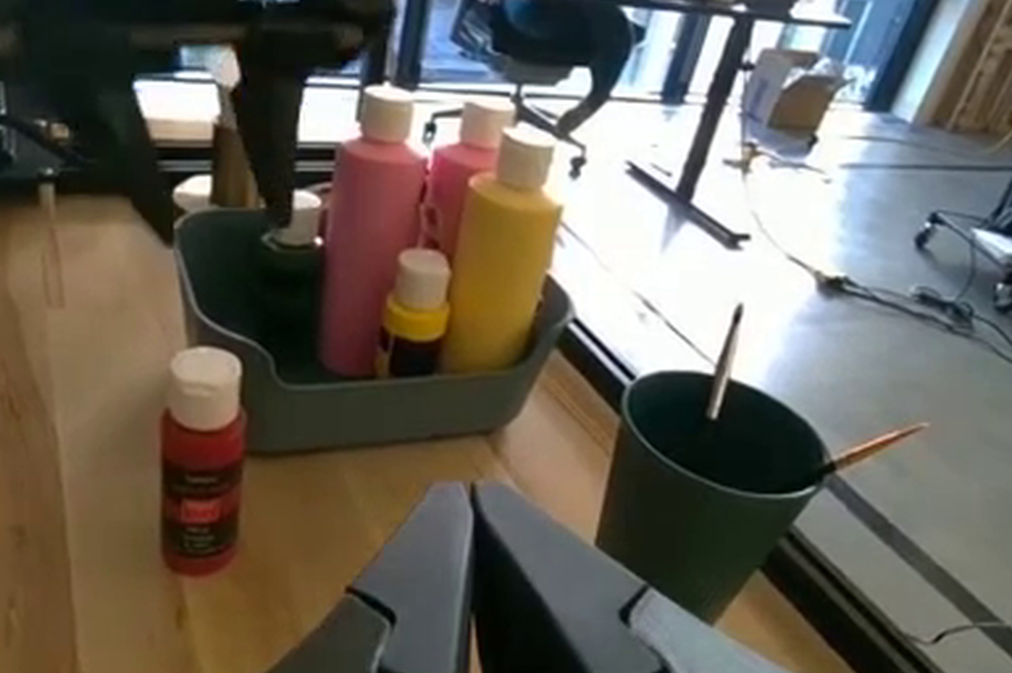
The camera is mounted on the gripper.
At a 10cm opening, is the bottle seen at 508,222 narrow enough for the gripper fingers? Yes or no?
yes
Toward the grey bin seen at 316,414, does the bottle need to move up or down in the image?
down
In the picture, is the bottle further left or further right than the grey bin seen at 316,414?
right
